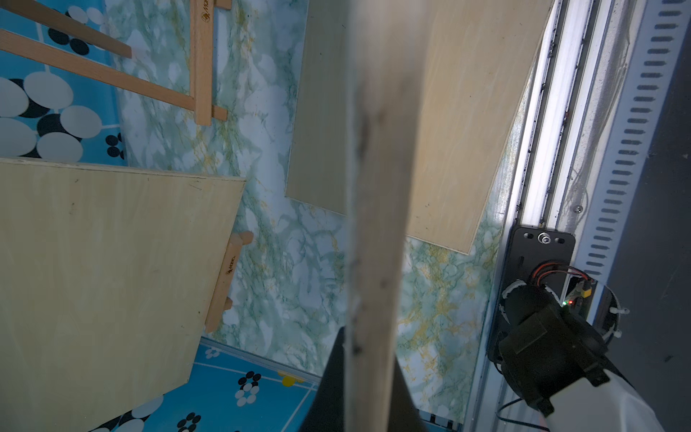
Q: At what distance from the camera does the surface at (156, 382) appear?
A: 43.4 centimeters
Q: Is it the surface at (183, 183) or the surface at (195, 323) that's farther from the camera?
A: The surface at (195, 323)
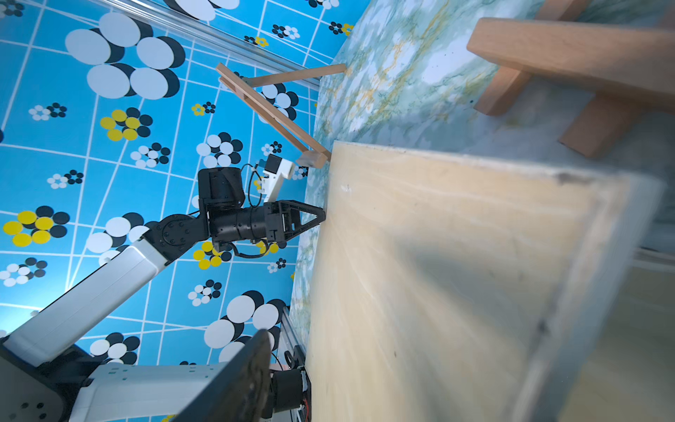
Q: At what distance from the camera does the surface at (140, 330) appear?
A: 61.3 centimeters
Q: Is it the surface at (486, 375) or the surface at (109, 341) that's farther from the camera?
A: The surface at (109, 341)
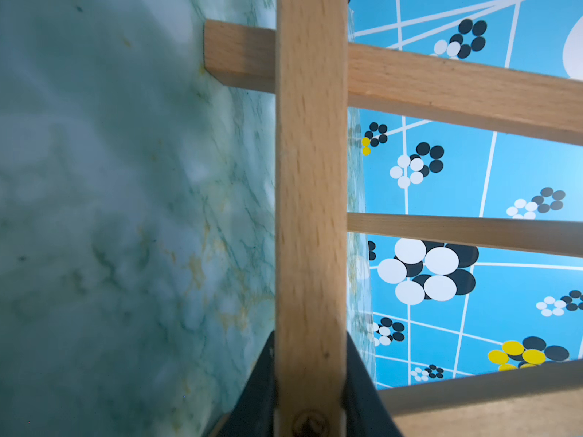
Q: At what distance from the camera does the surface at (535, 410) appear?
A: 9.4 centimeters
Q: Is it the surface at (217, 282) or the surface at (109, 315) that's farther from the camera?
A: The surface at (217, 282)
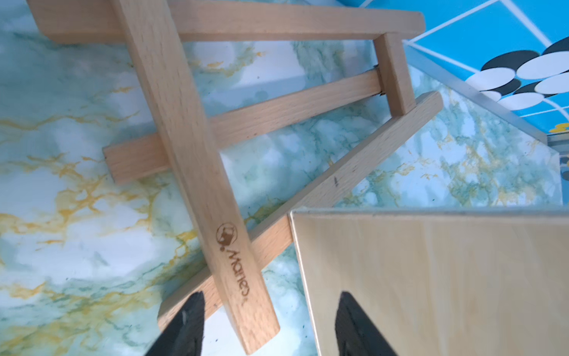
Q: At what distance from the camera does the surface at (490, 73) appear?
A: 36.0 centimeters
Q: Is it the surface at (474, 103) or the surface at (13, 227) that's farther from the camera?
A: The surface at (474, 103)
